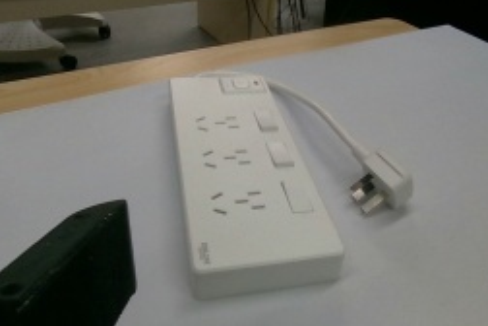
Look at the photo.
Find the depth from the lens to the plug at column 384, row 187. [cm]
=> Roughly 28.4cm
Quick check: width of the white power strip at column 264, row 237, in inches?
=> Roughly 3.3in
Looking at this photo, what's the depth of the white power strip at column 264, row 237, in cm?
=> Roughly 23.6cm
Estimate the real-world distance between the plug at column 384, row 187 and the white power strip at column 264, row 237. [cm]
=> Roughly 9.8cm
